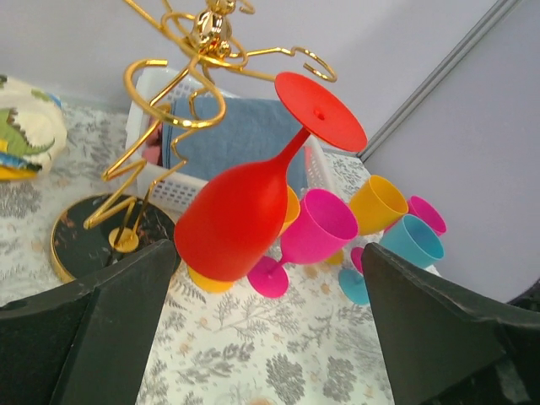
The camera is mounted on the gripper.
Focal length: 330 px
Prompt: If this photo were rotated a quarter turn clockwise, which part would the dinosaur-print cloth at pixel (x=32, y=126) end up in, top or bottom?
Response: Top.

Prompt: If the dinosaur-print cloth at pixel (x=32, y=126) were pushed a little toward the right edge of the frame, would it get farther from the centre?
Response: No.

